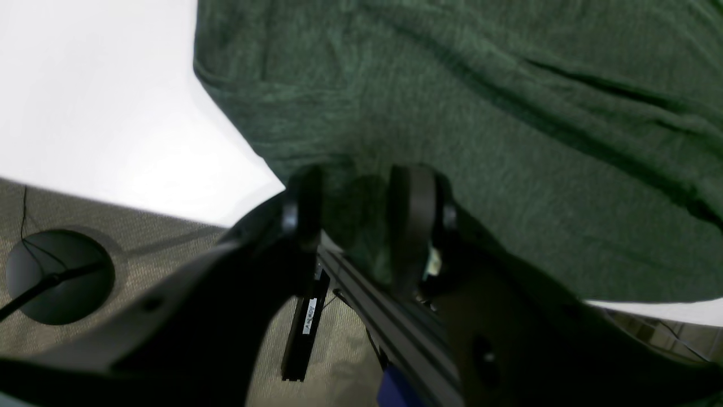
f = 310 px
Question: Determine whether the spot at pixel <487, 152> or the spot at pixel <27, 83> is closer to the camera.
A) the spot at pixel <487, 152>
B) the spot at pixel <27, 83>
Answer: B)

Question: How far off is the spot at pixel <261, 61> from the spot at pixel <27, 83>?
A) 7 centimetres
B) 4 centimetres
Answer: A)

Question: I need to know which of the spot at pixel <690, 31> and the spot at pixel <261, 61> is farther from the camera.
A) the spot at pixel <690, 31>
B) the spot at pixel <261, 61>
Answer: A)

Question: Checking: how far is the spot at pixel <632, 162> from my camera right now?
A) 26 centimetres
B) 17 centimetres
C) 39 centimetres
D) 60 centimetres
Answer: B)

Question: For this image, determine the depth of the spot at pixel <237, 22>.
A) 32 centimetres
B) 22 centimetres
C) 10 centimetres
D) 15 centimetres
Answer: C)

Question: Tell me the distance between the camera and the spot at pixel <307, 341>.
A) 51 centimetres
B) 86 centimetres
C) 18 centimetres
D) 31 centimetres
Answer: B)

